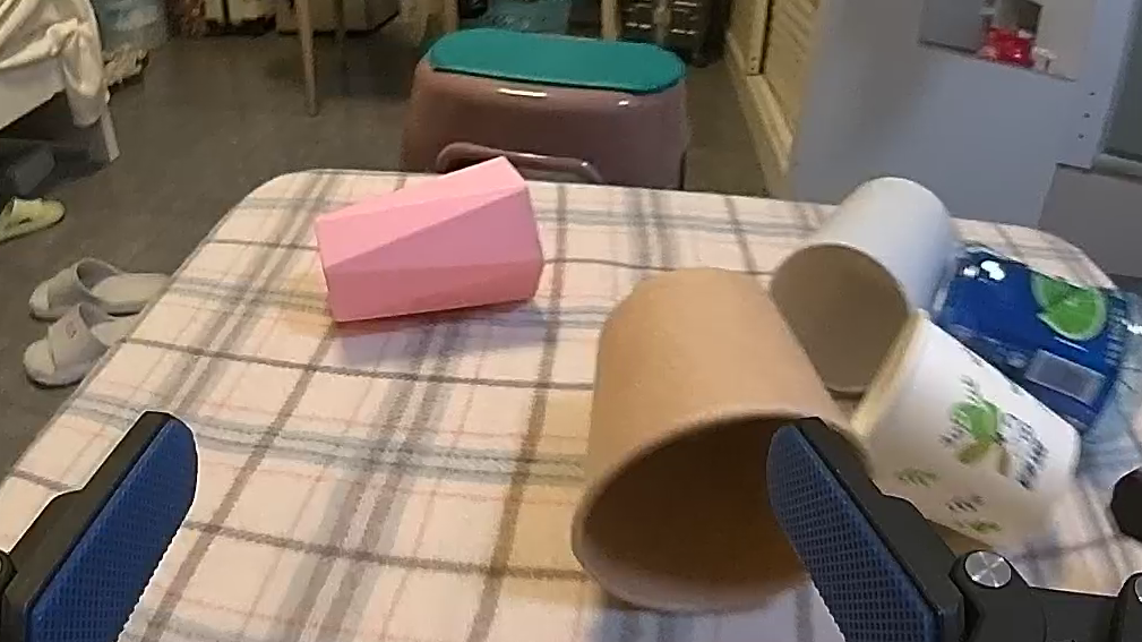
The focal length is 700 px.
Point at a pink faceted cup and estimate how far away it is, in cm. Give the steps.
Pixel: (428, 253)
Opposite edges: (320, 264), (537, 225)
Apparent size = √((537 - 320)² + (264 - 225)²) = 220 px
True size ≈ 9.7 cm
Depth = focal length · true size / apparent size = 700 · 9.7 / 220 = 30.9 cm
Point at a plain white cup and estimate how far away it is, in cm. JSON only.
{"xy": [864, 281], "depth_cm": 25.2}
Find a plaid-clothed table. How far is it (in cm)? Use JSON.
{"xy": [394, 524], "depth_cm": 22.8}
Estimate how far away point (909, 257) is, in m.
0.25
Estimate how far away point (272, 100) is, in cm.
203.3
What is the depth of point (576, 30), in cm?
245.2
